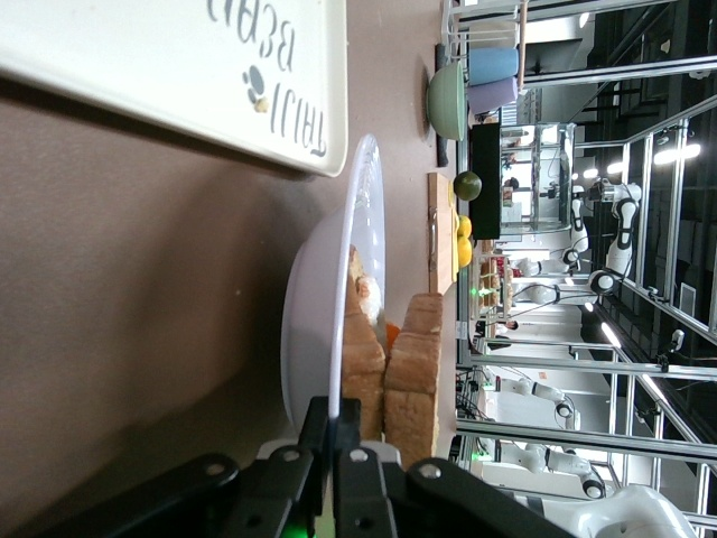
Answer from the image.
Prompt: Tell me the distance from the viewpoint to the plate at pixel (313, 325). Tell me briefly.
Response: The camera is separated from the plate at pixel (313, 325) by 16.6 centimetres.

Prompt: Which has more distance from the camera: point (80, 140) or point (441, 36)? Tell me briefly.
Response: Of point (441, 36) and point (80, 140), the one with the larger depth is point (441, 36).

Prompt: Which has the larger depth value, point (247, 222) or point (71, 290)? Tell me briefly.
Response: Of point (247, 222) and point (71, 290), the more remote from the camera is point (247, 222).

